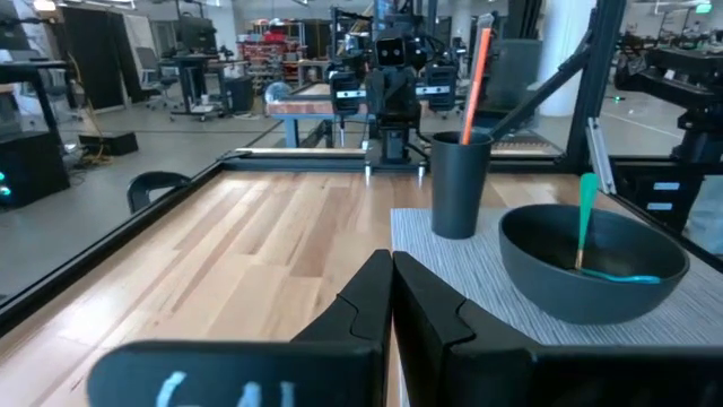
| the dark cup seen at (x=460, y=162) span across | 6.2 centimetres. |
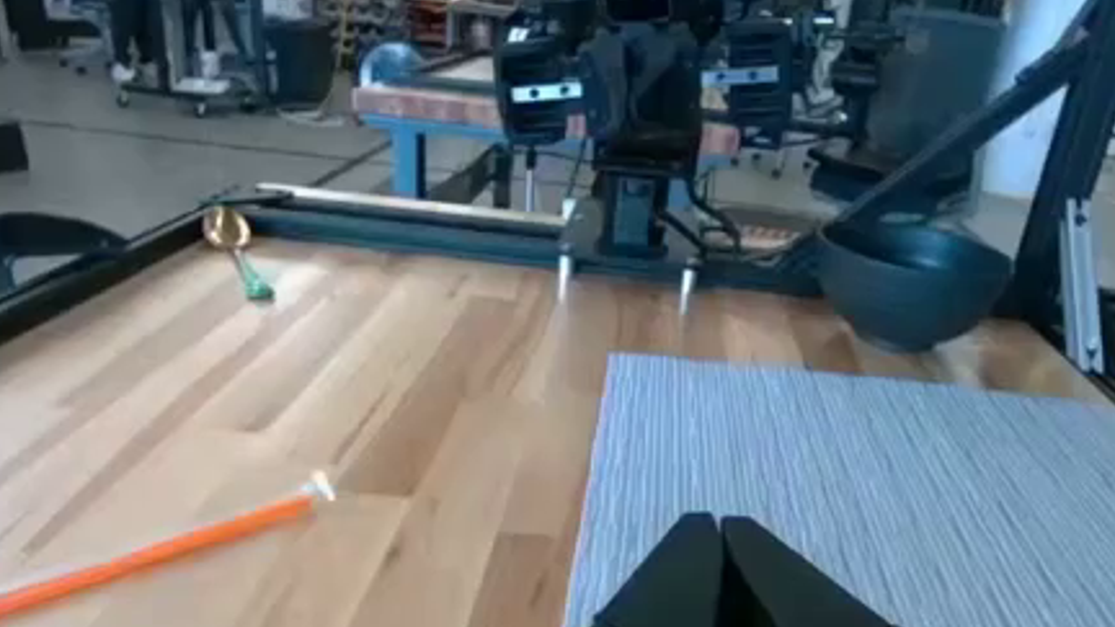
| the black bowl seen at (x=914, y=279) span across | 13.1 centimetres. |
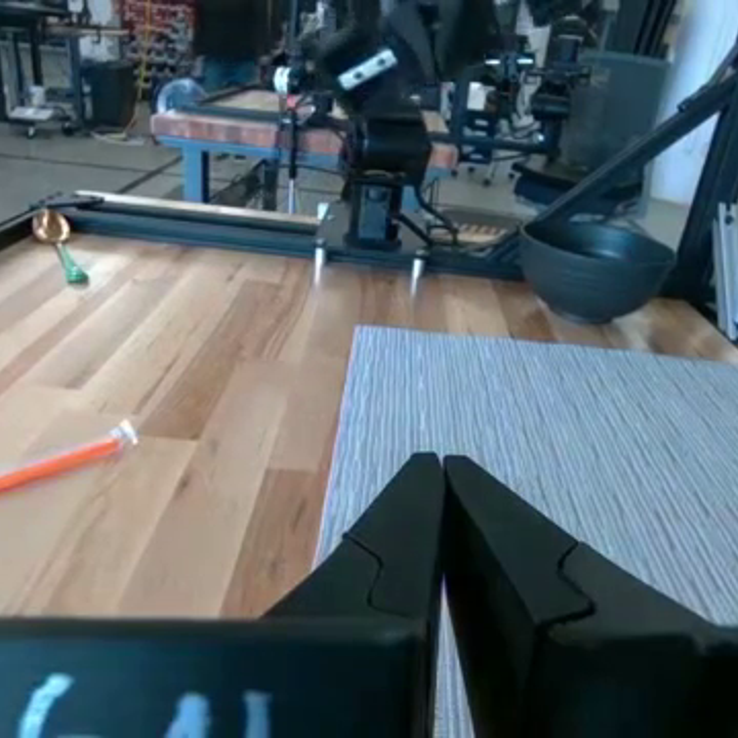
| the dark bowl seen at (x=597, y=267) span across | 13.1 centimetres. |
